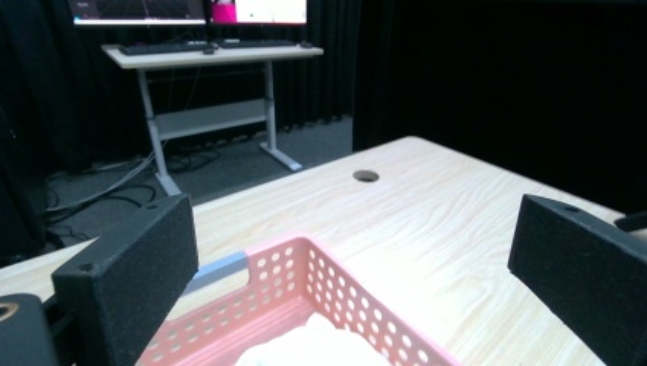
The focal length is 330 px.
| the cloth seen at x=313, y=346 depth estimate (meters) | 0.25 |
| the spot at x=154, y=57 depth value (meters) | 1.49 |
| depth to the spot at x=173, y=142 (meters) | 2.30 |
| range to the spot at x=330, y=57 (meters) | 2.73 |
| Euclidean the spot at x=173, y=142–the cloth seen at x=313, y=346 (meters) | 2.33 |
